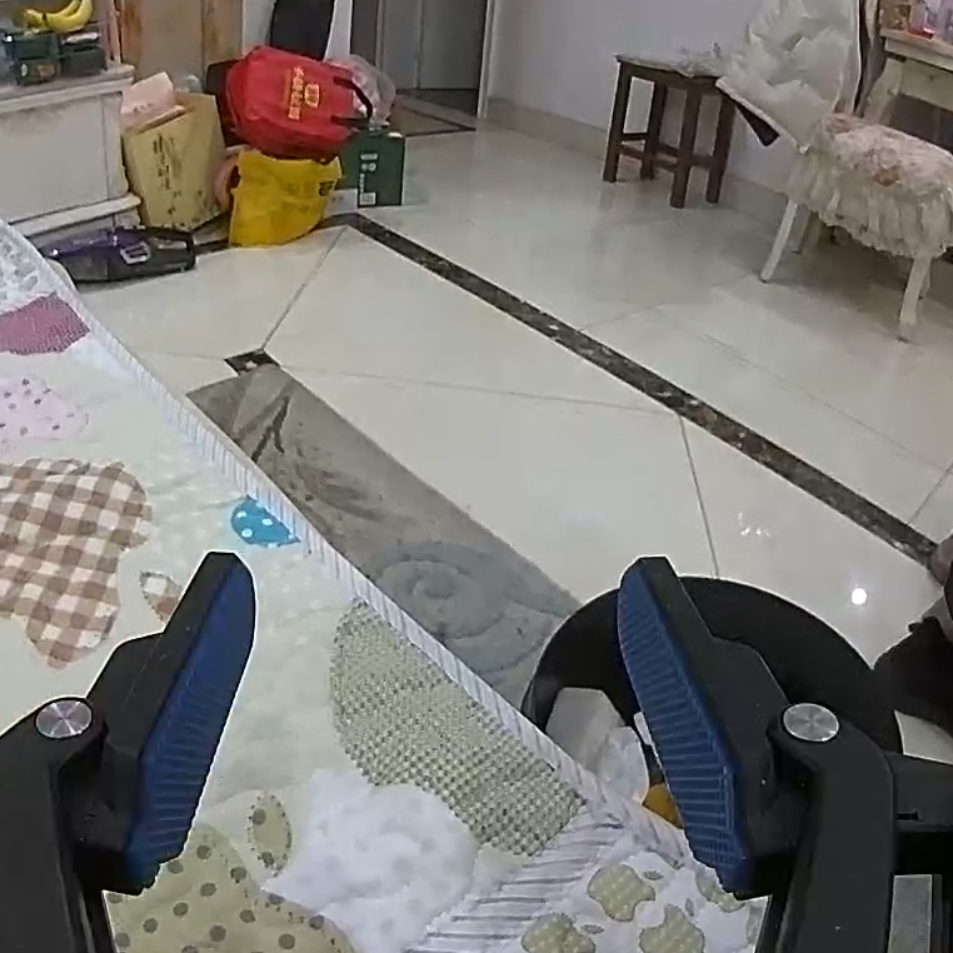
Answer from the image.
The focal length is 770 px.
In this gripper camera view, is the yellow bag at (282, 194) too wide to fit between fingers that open to 40 centimetres? -> No
Is it left or right that the yellow bag at (282, 194) needs to move in order to be horizontally centred in the image? -> Right
